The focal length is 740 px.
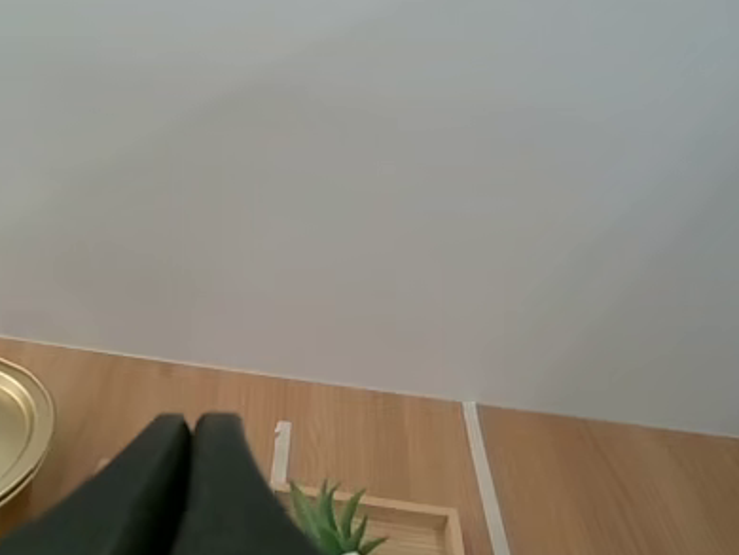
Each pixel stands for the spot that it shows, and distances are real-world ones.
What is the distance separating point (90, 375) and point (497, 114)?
40.1 centimetres

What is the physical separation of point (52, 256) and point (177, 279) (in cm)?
10.9

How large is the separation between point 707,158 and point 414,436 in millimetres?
313

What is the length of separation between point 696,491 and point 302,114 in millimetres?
440

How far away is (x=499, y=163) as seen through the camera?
1.862 feet

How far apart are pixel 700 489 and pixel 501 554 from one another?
0.202 metres

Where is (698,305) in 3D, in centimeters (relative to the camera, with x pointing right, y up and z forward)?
(26.7, -2.2, 63.7)

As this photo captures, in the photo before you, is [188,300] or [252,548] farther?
[188,300]

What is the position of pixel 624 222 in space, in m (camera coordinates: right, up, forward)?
(0.196, 0.043, 0.597)

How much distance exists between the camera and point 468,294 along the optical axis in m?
0.625

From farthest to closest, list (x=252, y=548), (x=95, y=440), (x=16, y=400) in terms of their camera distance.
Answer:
(x=95, y=440) > (x=16, y=400) > (x=252, y=548)

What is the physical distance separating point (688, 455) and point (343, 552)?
1.207 ft

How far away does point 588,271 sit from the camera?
0.617m

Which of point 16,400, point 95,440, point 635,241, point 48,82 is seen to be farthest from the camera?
point 635,241

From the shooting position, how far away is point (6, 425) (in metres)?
0.462

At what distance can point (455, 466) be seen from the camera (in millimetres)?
609

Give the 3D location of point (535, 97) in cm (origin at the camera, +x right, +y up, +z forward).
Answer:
(11.8, 13.1, 54.3)

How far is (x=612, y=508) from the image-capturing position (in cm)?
60.0

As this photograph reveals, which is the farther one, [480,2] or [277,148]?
[277,148]

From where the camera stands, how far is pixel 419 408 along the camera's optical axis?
66.5cm

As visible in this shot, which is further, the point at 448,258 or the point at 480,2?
the point at 448,258

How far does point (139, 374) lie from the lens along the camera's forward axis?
0.634m

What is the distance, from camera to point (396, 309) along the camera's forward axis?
0.632 metres
